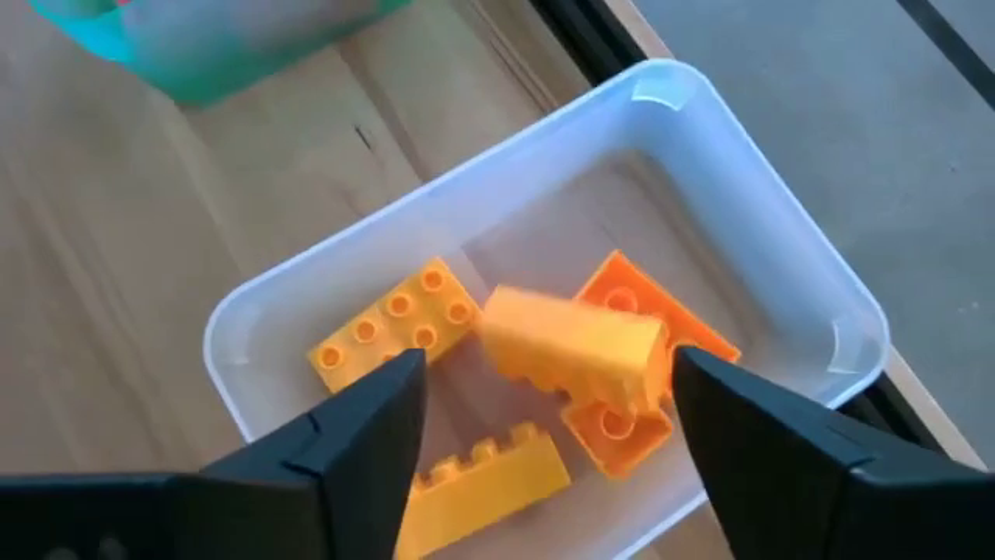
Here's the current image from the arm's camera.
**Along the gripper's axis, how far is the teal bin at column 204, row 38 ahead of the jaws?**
About 12.5 centimetres

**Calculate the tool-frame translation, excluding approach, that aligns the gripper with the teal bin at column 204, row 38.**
Left by 13.2 centimetres, then up by 7.6 centimetres

